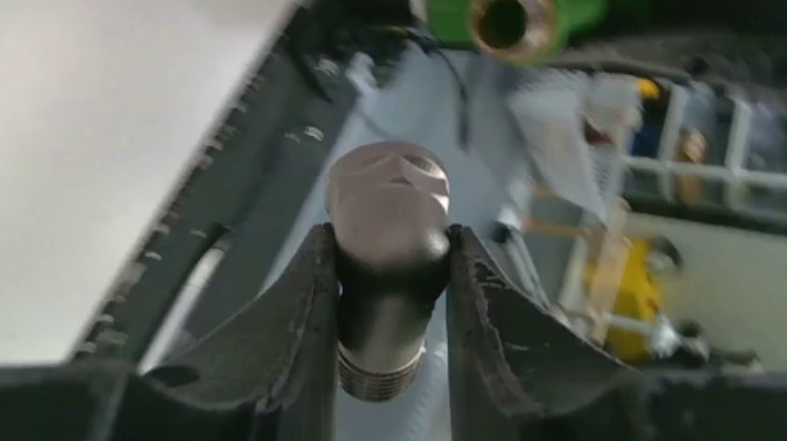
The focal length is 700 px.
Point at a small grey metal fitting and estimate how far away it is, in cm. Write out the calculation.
Pixel: (388, 178)
Endpoints: (387, 142), (387, 399)
Apparent size = 399 - 142 = 257 px
True size ≈ 5.3 cm
Distance from the camera = focal length × true size / apparent size = 700 × 5.3 / 257 = 14.4 cm
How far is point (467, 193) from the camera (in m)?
0.859
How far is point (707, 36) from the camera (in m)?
0.254
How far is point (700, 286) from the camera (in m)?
4.447
